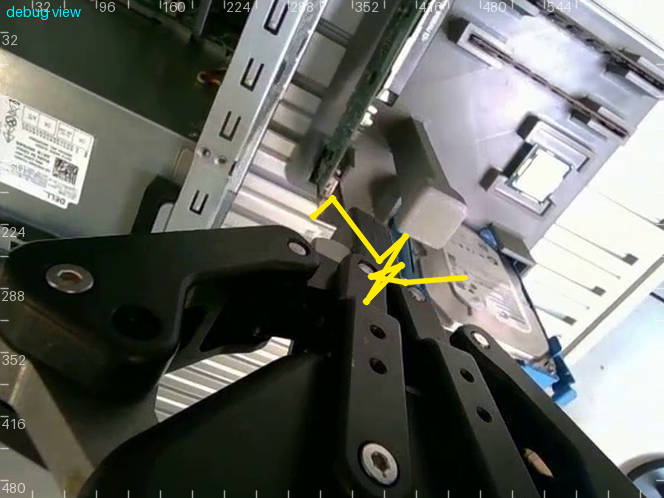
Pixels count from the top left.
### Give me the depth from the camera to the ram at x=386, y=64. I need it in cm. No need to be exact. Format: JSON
{"estimate_cm": 26}

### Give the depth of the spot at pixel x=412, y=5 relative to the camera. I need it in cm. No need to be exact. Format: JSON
{"estimate_cm": 26}

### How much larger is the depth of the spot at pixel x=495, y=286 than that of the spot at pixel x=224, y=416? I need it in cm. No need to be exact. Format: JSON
{"estimate_cm": 25}

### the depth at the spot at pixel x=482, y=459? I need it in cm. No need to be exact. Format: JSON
{"estimate_cm": 7}

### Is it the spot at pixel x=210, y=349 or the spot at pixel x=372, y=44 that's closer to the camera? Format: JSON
{"estimate": "spot at pixel x=210, y=349"}

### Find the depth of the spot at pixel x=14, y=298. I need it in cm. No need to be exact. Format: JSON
{"estimate_cm": 7}

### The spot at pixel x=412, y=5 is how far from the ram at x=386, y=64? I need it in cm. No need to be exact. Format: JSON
{"estimate_cm": 4}

